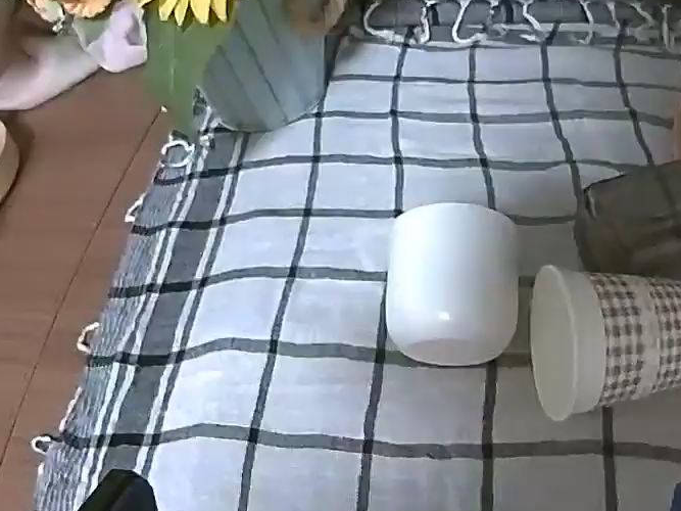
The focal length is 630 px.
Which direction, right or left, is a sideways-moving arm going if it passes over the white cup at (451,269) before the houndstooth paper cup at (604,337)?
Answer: right
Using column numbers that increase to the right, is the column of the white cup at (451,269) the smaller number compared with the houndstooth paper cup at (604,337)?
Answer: yes
